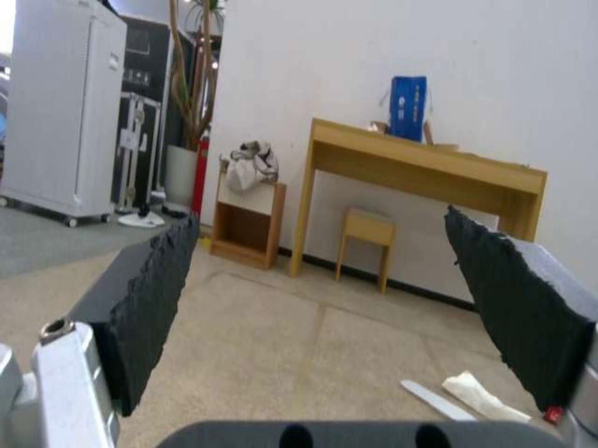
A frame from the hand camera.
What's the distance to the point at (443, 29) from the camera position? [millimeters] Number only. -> 2122
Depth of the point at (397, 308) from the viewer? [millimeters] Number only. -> 1845
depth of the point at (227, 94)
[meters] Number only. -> 2.455
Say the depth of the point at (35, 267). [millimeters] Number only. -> 1251
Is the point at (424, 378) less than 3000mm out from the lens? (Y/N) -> Y.
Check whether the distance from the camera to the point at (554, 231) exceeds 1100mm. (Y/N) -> Y.
